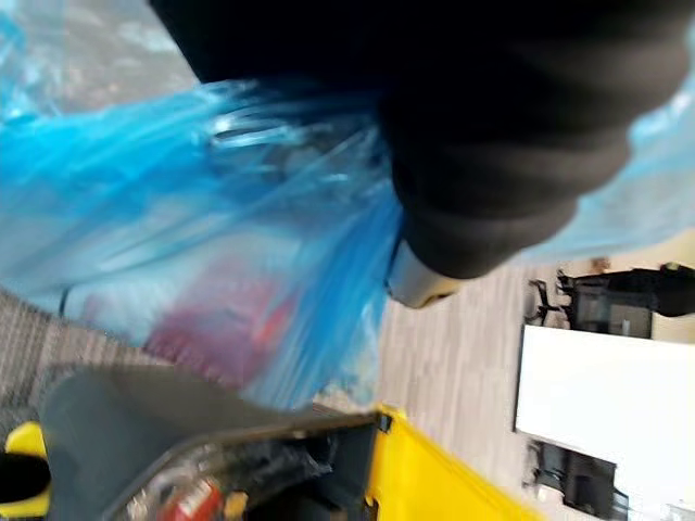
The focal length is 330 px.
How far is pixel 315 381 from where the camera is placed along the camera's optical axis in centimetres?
11.3

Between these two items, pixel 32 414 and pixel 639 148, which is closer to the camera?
pixel 639 148

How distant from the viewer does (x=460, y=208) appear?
0.065m

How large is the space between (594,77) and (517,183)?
0.059 ft

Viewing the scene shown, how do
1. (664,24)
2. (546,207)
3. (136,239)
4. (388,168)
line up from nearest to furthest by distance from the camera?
1. (664,24)
2. (546,207)
3. (388,168)
4. (136,239)

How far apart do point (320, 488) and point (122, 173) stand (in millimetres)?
509

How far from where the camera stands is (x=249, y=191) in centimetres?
9.2

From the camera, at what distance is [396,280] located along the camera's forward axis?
9.7cm

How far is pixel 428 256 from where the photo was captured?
0.080m

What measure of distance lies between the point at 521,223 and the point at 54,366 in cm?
64.7

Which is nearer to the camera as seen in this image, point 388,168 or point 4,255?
point 388,168

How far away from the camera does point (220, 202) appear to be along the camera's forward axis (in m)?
0.094

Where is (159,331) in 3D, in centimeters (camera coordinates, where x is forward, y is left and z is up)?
(11.3, 6.9, -2.1)

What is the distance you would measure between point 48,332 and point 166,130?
0.567 m

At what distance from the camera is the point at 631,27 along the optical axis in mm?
37

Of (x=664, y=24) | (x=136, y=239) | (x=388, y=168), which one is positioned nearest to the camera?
(x=664, y=24)

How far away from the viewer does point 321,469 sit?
1.564ft

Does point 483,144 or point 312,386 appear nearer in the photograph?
point 483,144

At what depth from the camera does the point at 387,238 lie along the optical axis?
0.303 ft

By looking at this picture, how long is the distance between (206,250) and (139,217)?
0.071 feet

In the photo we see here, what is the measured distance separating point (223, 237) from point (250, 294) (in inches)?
0.77

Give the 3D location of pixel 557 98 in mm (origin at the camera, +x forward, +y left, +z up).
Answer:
(44, -27, 23)

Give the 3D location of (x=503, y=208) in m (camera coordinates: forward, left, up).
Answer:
(0.062, -0.027, 0.011)
